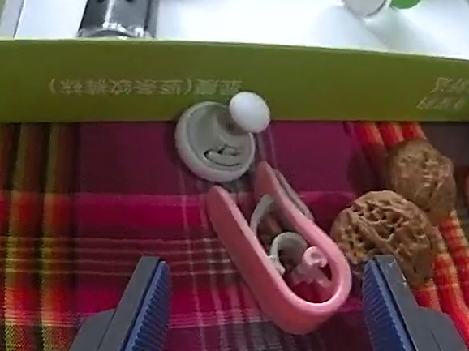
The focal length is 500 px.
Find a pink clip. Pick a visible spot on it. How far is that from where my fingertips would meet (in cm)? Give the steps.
Where the fingertips would meet: at (264, 271), depth: about 13.1 cm
Pink clip: at (322, 268), depth: about 13.0 cm
Forward = object depth - fingertip depth = 13.0 - 13.1 = -0.1 cm
Right of the fingertips: about 1.5 cm
Down from the fingertips: about -0.1 cm
Distance = sqrt(forward^2 + right^2 + down^2) = sqrt((-0.1)^2 + 1.5^2 + (-0.1)^2) = 1.5 cm
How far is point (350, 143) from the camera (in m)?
0.18
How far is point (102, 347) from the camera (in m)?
0.08
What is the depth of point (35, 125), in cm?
15.2
